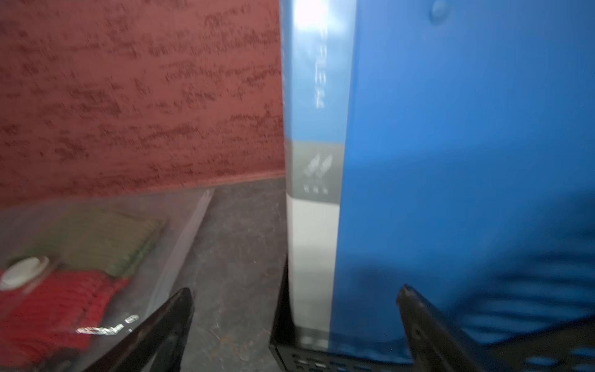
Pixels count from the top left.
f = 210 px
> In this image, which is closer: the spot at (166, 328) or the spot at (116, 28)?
The closer one is the spot at (166, 328).
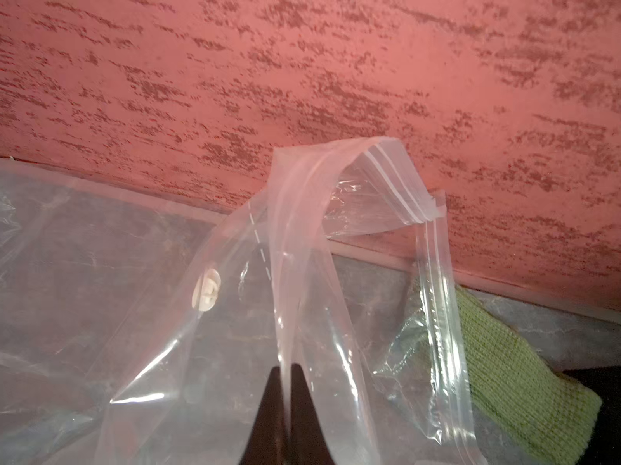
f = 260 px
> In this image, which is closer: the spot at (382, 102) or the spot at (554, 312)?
The closer one is the spot at (382, 102).
